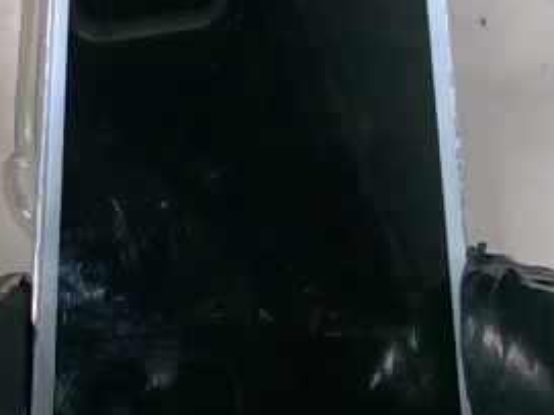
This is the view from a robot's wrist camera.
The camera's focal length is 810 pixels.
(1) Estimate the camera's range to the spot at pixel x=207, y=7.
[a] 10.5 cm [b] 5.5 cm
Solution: a
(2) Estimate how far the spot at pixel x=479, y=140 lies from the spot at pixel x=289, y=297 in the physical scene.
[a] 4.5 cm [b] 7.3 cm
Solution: a
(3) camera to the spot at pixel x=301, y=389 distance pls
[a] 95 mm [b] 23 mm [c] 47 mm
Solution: a
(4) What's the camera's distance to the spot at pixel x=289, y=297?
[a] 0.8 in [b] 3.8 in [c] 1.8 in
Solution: b
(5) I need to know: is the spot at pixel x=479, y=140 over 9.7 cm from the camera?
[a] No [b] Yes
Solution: b
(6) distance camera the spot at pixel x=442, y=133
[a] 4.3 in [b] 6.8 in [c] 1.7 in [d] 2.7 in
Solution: a
